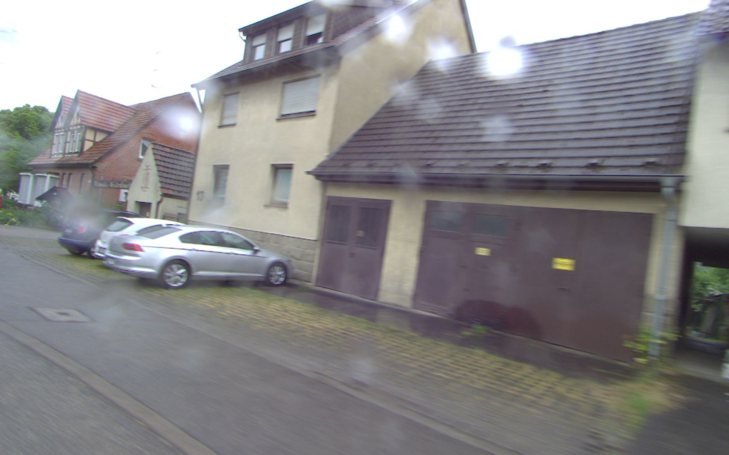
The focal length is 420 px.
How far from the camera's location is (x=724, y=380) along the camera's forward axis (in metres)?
6.55

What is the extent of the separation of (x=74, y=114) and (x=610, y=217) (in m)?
34.5

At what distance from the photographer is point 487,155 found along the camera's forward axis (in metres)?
9.47

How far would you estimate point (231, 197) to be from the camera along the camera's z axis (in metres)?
15.8

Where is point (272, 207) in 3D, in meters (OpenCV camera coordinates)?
(-3.04, -0.65, 14.12)

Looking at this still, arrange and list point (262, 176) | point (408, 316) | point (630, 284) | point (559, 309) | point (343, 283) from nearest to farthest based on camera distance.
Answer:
point (630, 284) < point (559, 309) < point (408, 316) < point (343, 283) < point (262, 176)

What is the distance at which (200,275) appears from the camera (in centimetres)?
1008

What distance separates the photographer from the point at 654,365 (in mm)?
6854

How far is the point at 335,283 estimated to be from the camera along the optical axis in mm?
11959

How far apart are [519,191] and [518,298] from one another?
6.97ft

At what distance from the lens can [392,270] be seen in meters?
10.8

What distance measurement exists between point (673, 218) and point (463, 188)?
400cm

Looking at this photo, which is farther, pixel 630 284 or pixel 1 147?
pixel 1 147

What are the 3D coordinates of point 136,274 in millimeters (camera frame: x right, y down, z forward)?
(-4890, 971, 9125)

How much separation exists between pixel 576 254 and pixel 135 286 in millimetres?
9243

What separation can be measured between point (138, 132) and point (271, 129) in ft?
56.9

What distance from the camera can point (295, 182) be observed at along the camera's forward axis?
1353cm

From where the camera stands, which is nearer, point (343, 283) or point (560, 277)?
point (560, 277)

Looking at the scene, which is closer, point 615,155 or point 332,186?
point 615,155

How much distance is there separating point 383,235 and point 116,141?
23.8 m

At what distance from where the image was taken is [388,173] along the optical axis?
34.4 ft

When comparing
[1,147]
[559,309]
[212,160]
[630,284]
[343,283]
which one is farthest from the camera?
[1,147]

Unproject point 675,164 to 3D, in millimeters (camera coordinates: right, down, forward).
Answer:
(5126, -987, 6935)
